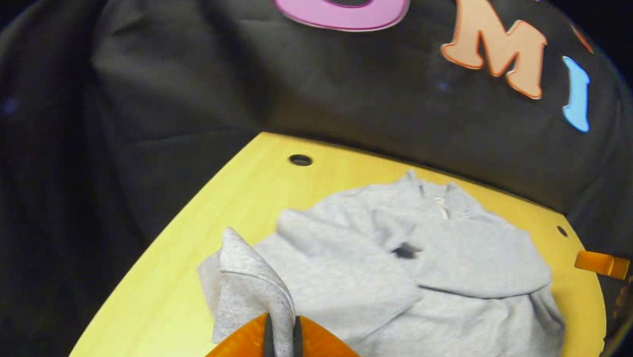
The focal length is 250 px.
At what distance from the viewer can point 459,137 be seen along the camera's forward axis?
49.4 centimetres

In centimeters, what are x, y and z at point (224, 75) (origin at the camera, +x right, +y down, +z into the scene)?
(-19.6, -27.4, 49.7)

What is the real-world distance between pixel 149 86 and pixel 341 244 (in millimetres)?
552

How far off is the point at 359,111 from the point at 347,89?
0.062m

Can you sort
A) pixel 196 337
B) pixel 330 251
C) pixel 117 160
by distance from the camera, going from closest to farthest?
pixel 196 337 → pixel 330 251 → pixel 117 160

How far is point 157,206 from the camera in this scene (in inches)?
23.34

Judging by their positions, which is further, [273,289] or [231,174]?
[231,174]

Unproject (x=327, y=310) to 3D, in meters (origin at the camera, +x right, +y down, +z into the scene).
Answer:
(0.014, 0.145, 0.211)

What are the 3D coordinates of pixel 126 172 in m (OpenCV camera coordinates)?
(-0.490, -0.042, 0.515)

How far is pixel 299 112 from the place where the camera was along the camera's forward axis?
55.3 cm

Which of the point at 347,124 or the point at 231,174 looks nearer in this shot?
the point at 231,174

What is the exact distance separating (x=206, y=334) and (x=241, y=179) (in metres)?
0.294

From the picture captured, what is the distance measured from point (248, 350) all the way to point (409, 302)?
0.630ft

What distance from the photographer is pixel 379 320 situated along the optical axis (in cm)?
19.9

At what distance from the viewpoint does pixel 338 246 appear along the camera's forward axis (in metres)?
0.278

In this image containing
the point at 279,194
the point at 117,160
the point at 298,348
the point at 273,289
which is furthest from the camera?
the point at 117,160

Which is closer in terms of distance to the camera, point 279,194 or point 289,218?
point 289,218

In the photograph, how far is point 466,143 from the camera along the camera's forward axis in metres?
0.498

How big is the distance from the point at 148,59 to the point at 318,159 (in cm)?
47.5

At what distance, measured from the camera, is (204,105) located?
1.690 ft

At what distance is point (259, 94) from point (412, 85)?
33.4cm

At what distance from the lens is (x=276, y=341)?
0.096m

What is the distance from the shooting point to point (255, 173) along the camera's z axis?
43.6 centimetres
